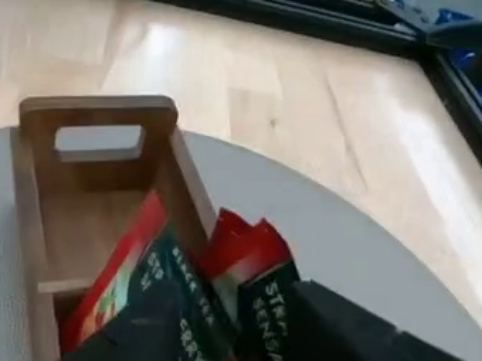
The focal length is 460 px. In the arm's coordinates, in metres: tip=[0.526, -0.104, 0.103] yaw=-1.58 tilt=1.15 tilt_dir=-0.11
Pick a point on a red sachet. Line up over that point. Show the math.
Red sachet: at (260, 310)
Where the gripper would land: (223, 306)
Offset right in the picture ≈ 0.008 m
Offset up in the picture ≈ -0.003 m
Picture right, in the arm's axes = (cos(yaw), sin(yaw)) = (cos(-1.58), sin(-1.58)) = (-0.009, -1.000)
Picture up, in the arm's axes = (-sin(yaw), cos(yaw)) = (1.000, -0.009)
Move = offset right * picture right + offset up * picture up = 0.008 * (-0.009, -1.000) + (-0.003) * (1.000, -0.009) = (-0.003, -0.008) m
New position = tip + move = (0.526, -0.104) + (-0.003, -0.008) = (0.523, -0.112) m
Length of the move = sqrt((-0.003)^2 + (-0.008)^2) = 0.009 m
Lined up to begin with (within 0.02 m)? 0.009 < 0.02, so yes
